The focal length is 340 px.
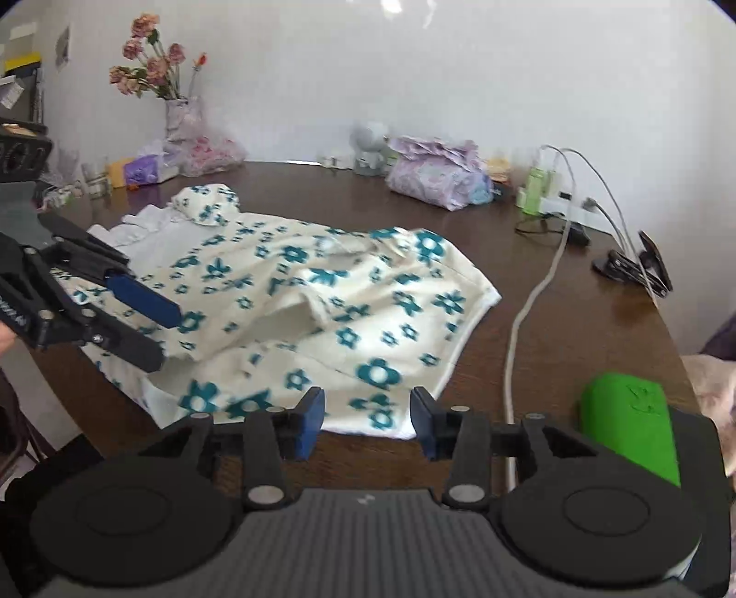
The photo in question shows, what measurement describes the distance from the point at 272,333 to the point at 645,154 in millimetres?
809

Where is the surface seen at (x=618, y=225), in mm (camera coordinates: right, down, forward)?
(543, -191, 590)

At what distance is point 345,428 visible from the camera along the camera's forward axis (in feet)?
0.632

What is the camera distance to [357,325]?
24.2cm

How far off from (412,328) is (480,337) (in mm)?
60

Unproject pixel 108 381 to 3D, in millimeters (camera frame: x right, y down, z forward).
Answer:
(-210, 55, 216)

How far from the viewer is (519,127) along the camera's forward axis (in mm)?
624

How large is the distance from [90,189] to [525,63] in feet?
3.789

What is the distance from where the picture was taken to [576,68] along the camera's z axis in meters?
0.489

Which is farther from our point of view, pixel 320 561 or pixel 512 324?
pixel 512 324

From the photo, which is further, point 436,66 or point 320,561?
point 436,66

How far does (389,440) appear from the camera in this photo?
193mm

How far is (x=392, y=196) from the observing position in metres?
0.613

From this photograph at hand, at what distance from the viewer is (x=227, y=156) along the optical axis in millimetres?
835

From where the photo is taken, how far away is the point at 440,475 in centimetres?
17.2

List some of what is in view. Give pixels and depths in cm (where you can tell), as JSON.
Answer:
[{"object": "clip stand", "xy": [640, 267], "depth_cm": 36.3}, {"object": "brown wooden table", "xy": [575, 331], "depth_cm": 28.0}, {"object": "green block", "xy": [630, 428], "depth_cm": 15.3}, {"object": "grey cable", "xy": [516, 325]}]

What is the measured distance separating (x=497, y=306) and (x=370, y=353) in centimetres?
14.9
